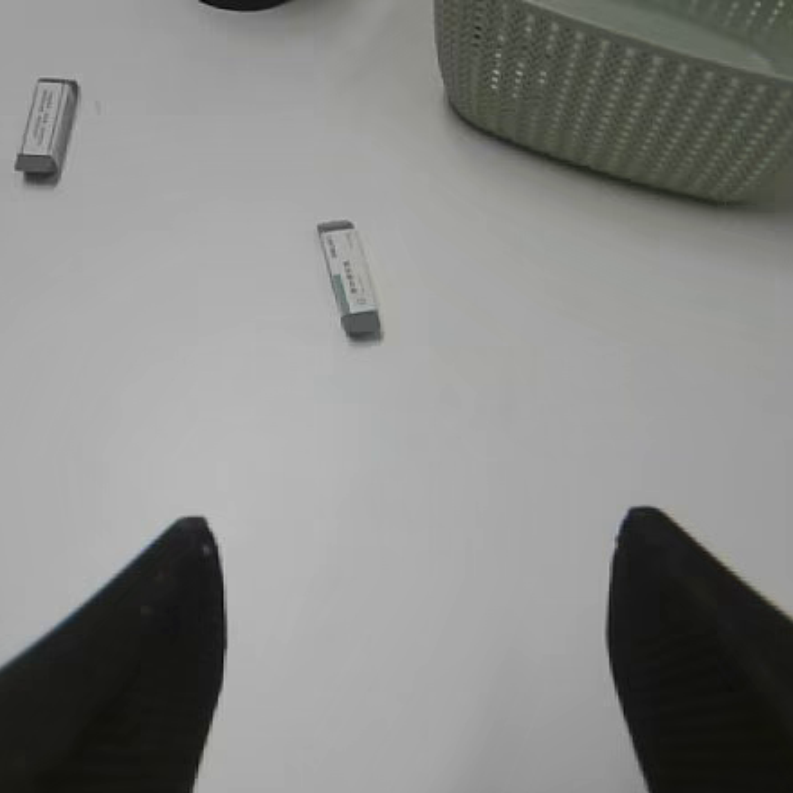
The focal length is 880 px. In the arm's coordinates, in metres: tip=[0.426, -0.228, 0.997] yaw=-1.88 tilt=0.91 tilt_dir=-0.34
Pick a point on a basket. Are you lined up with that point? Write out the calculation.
Basket: pixel (694, 98)
Going straight down, the gripper lands at: (388, 755)
Offset right in the picture: about 0.125 m
Offset up in the picture: about 0.252 m
Picture right, in the arm's axes = (cos(yaw), sin(yaw)) = (cos(-1.88), sin(-1.88)) = (-0.304, -0.953)
Picture up, in the arm's axes = (-sin(yaw), cos(yaw)) = (0.953, -0.304)
Move = offset right * picture right + offset up * picture up = 0.125 * (-0.304, -0.953) + 0.252 * (0.953, -0.304) = (0.202, -0.196) m
Goal = tip + move = (0.426, -0.228) + (0.202, -0.196) = (0.628, -0.424) m
Length of the move = sqrt(0.202^2 + (-0.196)^2) = 0.281 m
Lined up (within 0.02 m)? 0.281 >= 0.02, so no
